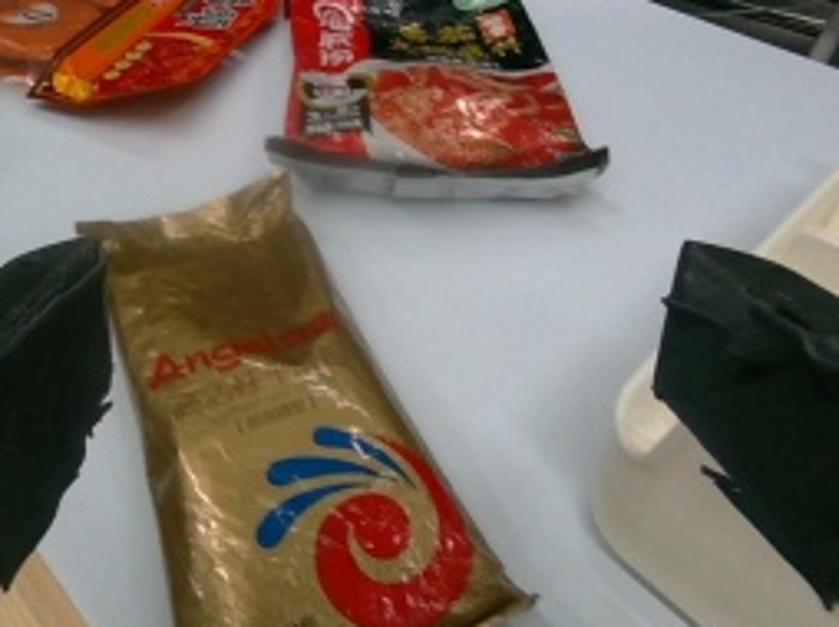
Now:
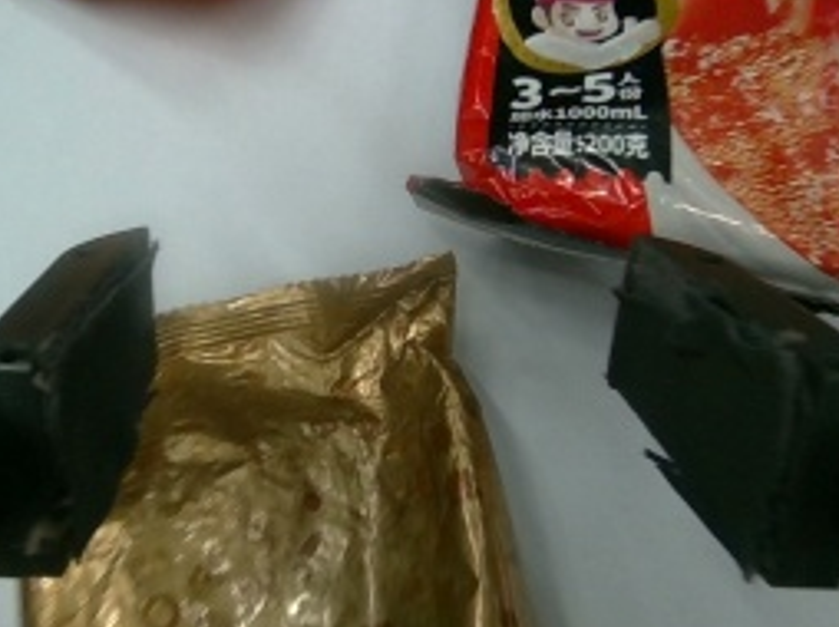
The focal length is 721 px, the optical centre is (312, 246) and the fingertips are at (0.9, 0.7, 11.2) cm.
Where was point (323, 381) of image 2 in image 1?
[236, 236]
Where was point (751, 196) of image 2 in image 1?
[405, 136]
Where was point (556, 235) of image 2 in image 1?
[329, 157]
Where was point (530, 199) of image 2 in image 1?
[316, 145]
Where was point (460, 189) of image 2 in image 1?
[288, 141]
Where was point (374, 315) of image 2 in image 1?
[255, 206]
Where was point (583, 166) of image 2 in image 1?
[336, 133]
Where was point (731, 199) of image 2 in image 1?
[397, 138]
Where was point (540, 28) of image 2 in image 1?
[317, 96]
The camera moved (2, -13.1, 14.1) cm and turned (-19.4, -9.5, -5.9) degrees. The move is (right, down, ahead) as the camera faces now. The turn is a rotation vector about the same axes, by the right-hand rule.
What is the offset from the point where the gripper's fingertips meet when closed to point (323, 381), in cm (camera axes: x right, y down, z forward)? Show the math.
In image 1: (236, 236)
Lens distortion: small
With the camera's turn undone = (236, 236) rotated by (19.4, 9.5, 5.9) degrees = (371, -21)
Parallax in y = -21 - 381 = -402 px
Pixels from centre = -21 - 246 = -267 px
Depth = (focal length · move down - pixels from centre · move ahead) / parallax = (721 · (-13.1) - (-267) · 14.1) / (-402) = (-9445.1 - (-3764.7)) / (-402) = -5680.4 / (-402) = 14.1 cm
Right of the camera = (x - centre x) · depth / focal length = (323 - 312) · 14.1 / 721 = 0.2 cm
Down from the camera = (y - centre y) · depth / focal length = (381 - 246) · 14.1 / 721 = 2.6 cm
Offset = (right, down, depth) - fingertips = (0.2, 2.6, 14.1) - (0.9, 0.7, 11.2) = (-0.7, 1.9, 2.9) cm
Between the fingers? no
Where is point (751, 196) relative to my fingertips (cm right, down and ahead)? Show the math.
In image 1: (405, 136)
Lens distortion: small
With the camera's turn undone = (405, 136) rotated by (19.4, 9.5, 5.9) degrees = (577, -130)
Parallax in y = -130 - 196 = -326 px
Pixels from centre = -130 - 246 = -376 px
Depth = (focal length · move down - pixels from centre · move ahead) / parallax = (721 · (-13.1) - (-376) · 14.1) / (-326) = (-9445.1 - (-5301.6)) / (-326) = -4143.5 / (-326) = 12.7 cm
Right of the camera = (x - centre x) · depth / focal length = (751 - 312) · 12.7 / 721 = 7.7 cm
Down from the camera = (y - centre y) · depth / focal length = (196 - 246) · 12.7 / 721 = -0.9 cm
Offset = (right, down, depth) - fingertips = (7.7, -0.9, 12.7) - (0.9, 0.7, 11.2) = (6.8, -1.6, 1.5) cm
Between the fingers? no
